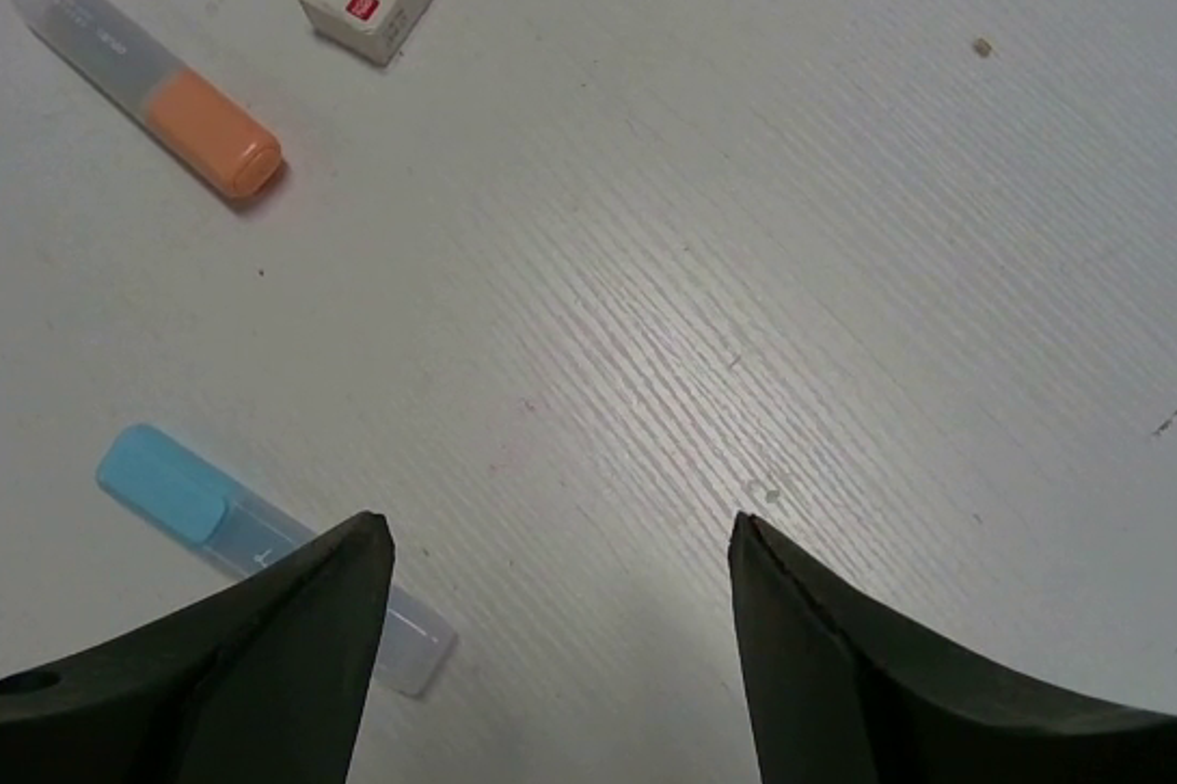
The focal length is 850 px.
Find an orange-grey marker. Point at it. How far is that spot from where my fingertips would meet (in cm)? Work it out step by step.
Where the fingertips would meet: at (558, 537), depth ≈ 14.9 cm
Orange-grey marker: at (184, 111), depth ≈ 26.2 cm
Ahead = object depth - fingertip depth = 26.2 - 14.9 = 11.3 cm
Right of the fingertips ≈ -12.2 cm
Down from the fingertips ≈ -12.0 cm
Distance = sqrt(ahead^2 + right^2 + down^2) = sqrt(11.3^2 + (-12.2)^2 + (-12.0)^2) = 20.5 cm
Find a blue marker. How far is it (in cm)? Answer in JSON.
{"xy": [165, 482], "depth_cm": 24.4}
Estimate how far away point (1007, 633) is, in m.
0.23
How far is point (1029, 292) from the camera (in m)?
0.25
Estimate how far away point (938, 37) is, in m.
0.26
